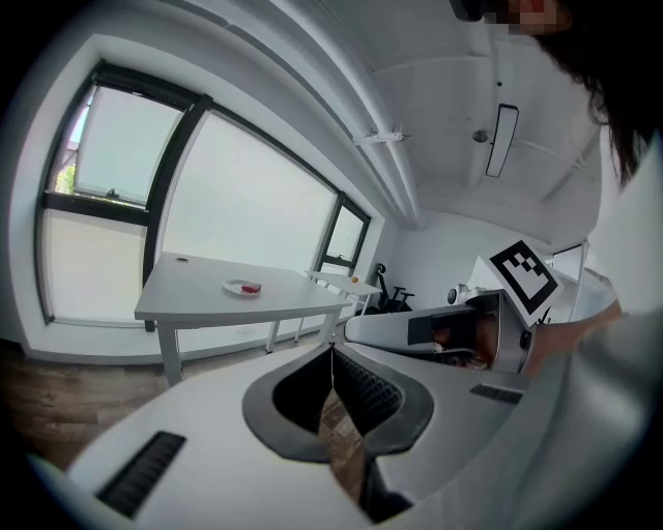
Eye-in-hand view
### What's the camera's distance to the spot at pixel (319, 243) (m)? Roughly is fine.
Relative to the camera, the spot at pixel (319, 243) sits at a depth of 1.72 metres.

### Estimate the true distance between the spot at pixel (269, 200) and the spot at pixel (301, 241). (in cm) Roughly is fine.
The spot at pixel (301, 241) lies at a distance from the spot at pixel (269, 200) of about 52 centimetres.

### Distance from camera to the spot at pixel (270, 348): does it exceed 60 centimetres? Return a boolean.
True

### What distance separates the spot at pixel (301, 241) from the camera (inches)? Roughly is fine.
Along the camera's viewing axis, the spot at pixel (301, 241) is 60 inches out.

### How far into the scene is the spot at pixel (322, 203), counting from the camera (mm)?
The camera is separated from the spot at pixel (322, 203) by 1615 millimetres.

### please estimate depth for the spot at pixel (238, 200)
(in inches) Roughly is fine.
From the viewpoint of this photo, the spot at pixel (238, 200) is 38 inches away.

